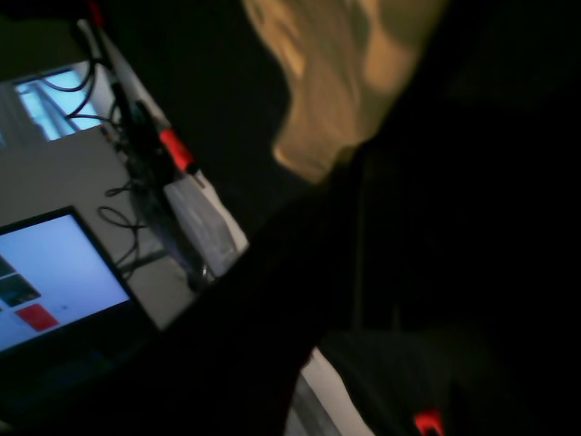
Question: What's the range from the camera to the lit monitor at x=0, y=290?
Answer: Looks like 36.7 in.

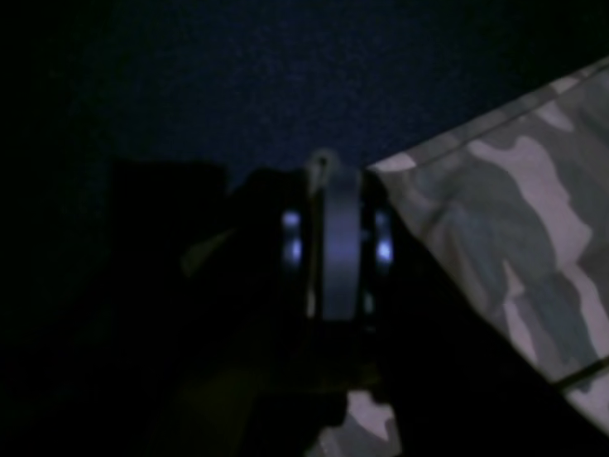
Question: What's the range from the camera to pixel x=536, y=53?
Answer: Looks like 6.3 in.

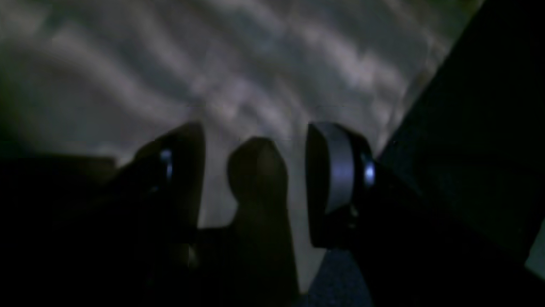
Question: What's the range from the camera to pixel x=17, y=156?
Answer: Looks like 4.6 in.

